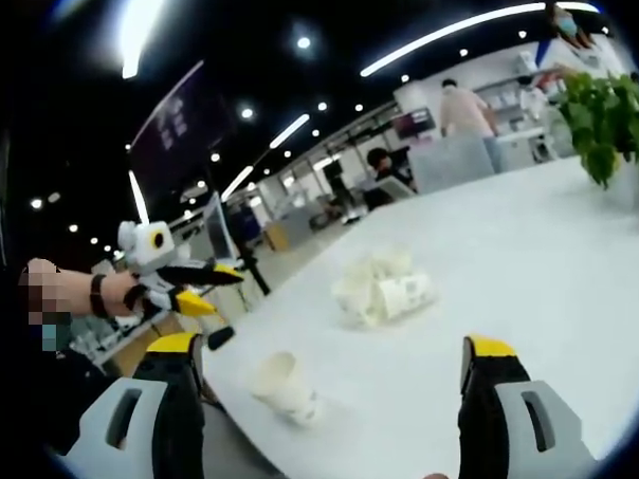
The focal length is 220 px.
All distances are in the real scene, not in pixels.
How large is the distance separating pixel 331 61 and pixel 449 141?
3.189m

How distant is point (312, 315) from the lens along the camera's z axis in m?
0.496

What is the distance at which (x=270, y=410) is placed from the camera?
25.8 cm

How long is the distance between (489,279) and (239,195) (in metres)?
5.762

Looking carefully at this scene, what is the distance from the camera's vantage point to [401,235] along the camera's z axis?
70.9 centimetres

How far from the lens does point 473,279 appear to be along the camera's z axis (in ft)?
1.059

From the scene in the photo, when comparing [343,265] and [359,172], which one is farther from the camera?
[359,172]

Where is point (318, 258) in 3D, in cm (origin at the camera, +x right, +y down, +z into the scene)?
(-0.2, 7.8, 91.4)

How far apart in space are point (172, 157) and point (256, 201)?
4.987 m

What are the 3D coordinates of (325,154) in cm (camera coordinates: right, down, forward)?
(13.4, -213.1, 538.2)

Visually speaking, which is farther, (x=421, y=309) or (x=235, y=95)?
(x=235, y=95)

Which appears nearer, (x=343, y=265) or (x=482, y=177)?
(x=343, y=265)

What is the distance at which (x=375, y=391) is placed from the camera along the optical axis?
8.93 inches

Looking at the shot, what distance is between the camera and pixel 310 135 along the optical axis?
5.269 m

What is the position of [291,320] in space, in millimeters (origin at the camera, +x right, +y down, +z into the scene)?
(-69, 197, 517)

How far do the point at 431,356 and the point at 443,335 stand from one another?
0.129 ft

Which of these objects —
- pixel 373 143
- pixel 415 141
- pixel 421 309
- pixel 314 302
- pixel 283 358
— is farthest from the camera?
pixel 373 143

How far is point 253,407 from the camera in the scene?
27.4 centimetres

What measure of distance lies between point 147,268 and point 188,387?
0.870 feet

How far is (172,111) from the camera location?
1.940ft

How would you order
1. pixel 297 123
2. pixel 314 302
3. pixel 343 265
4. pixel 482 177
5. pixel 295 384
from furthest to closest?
1. pixel 297 123
2. pixel 482 177
3. pixel 343 265
4. pixel 314 302
5. pixel 295 384

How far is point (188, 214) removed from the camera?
17.287ft

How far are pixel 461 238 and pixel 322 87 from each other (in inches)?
169.74
